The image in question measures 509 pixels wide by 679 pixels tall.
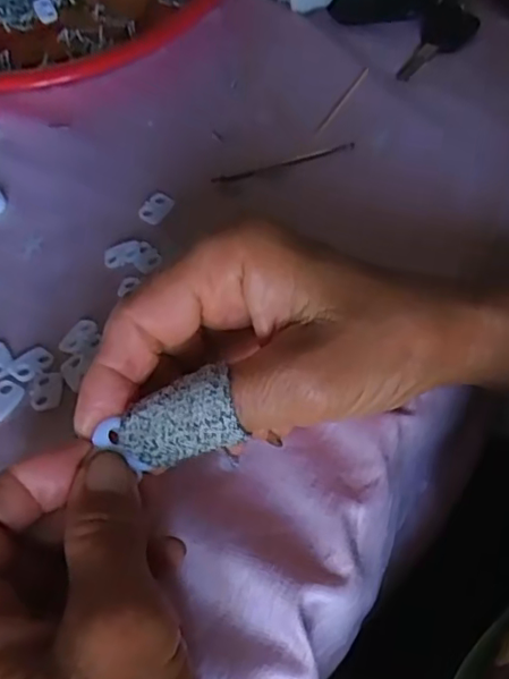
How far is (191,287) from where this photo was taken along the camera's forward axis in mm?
211

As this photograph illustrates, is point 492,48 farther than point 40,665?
Yes

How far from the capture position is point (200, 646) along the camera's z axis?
212mm

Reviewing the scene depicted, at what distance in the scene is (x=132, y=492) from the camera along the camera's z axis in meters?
0.202

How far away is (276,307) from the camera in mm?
211

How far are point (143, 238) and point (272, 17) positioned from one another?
0.201m

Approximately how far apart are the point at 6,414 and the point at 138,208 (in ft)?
0.411

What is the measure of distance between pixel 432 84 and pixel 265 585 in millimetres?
303

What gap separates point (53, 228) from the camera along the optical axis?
349 millimetres

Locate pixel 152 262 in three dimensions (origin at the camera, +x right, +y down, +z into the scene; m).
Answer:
(-0.047, -0.034, 0.327)

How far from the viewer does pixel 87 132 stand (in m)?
0.392

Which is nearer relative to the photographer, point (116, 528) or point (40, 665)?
point (40, 665)

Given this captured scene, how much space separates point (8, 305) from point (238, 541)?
16.6 centimetres

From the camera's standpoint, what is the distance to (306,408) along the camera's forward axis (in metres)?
0.198

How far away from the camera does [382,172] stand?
0.355 meters

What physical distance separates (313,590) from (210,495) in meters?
0.053

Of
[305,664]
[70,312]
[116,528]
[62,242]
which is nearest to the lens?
[116,528]

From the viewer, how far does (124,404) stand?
21.3cm

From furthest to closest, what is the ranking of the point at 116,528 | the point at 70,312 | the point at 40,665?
the point at 70,312
the point at 116,528
the point at 40,665

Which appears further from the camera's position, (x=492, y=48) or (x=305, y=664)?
(x=492, y=48)

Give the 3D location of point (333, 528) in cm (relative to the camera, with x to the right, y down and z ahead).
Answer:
(2.9, 7.0, 23.0)

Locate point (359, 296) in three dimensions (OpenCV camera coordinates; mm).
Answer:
(34, -12, 207)

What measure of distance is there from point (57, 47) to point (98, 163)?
115 mm
